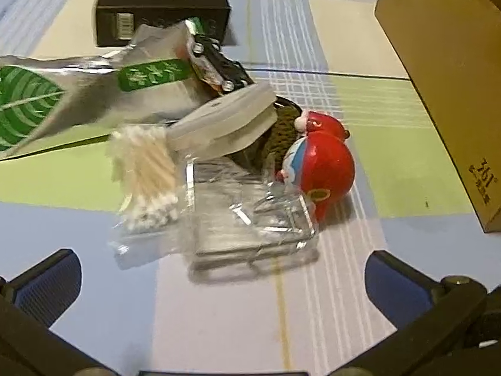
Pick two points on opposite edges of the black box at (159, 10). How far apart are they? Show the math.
Actual size: about 12.8 cm
Edge pixels: (94, 11), (230, 9)
Size in the image = sqrt((230 - 94)^2 + (11 - 9)^2) = 136 px
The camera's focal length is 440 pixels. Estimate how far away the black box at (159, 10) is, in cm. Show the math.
Distance from the camera = focal length * actual size / size in the image = 440 * 12.8 / 136 = 41.4 cm
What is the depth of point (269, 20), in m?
0.479
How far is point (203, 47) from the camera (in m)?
0.337
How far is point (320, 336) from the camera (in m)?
0.222
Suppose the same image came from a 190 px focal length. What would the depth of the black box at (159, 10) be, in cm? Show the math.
Distance from the camera = focal length * actual size / size in the image = 190 * 12.8 / 136 = 17.9 cm
